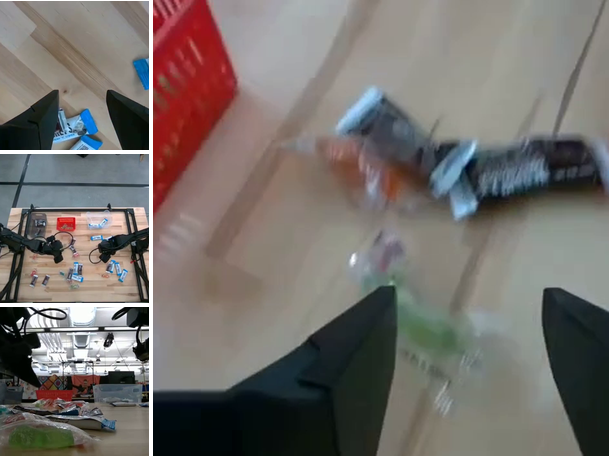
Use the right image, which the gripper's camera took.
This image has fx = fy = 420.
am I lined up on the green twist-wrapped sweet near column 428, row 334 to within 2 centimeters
No
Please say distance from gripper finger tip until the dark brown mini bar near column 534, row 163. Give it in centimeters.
About 8.6 centimeters
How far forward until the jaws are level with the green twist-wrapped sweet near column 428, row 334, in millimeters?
About 45 millimeters
